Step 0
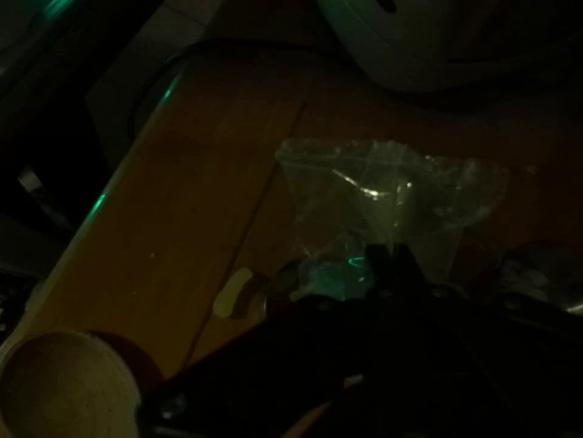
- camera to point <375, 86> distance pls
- 337 mm
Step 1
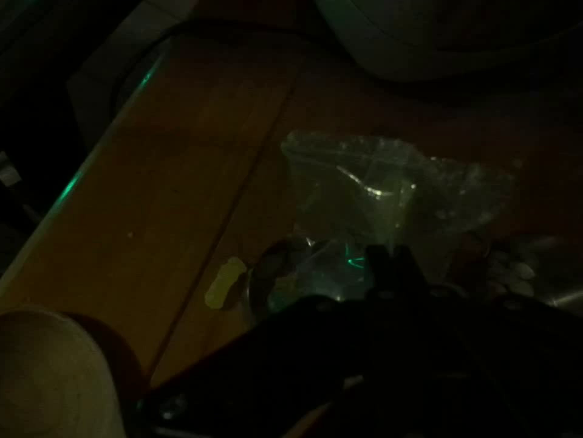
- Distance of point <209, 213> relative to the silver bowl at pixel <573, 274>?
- 240 mm
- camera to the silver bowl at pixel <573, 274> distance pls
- 288 mm
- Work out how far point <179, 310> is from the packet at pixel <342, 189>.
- 117 mm
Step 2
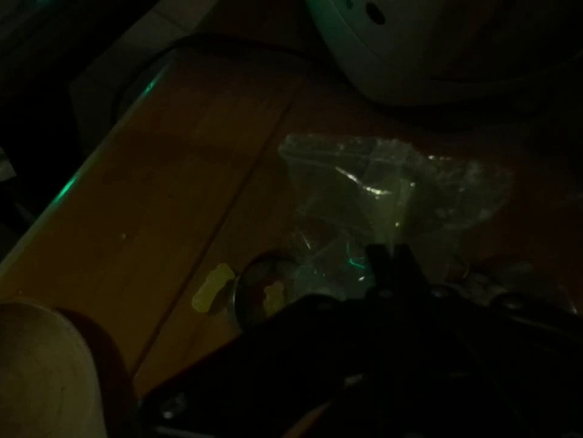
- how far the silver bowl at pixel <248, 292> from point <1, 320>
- 116 mm
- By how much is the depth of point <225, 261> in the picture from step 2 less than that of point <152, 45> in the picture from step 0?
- 953 mm
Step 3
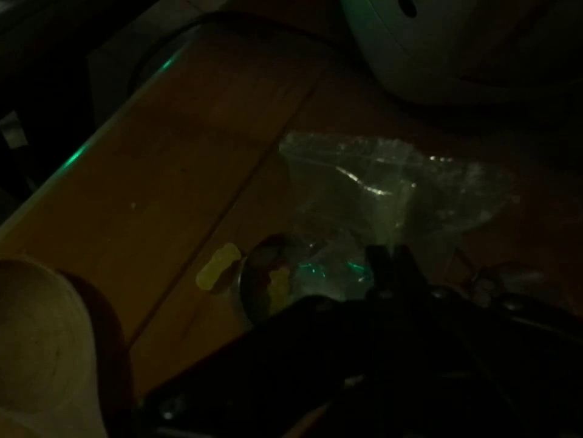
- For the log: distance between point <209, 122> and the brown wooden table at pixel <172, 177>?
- 45 mm
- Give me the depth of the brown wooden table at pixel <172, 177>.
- 265 mm
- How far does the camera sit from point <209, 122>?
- 284 mm
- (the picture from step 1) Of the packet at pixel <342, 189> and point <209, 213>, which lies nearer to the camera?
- the packet at pixel <342, 189>
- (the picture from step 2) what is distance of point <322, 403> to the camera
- 118 mm
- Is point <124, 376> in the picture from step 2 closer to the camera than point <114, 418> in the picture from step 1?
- no
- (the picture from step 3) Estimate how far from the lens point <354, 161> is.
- 179 mm
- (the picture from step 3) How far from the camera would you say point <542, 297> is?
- 296 mm
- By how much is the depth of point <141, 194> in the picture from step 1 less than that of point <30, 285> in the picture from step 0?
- 726 mm
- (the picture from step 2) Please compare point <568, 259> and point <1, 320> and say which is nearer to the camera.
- point <1, 320>
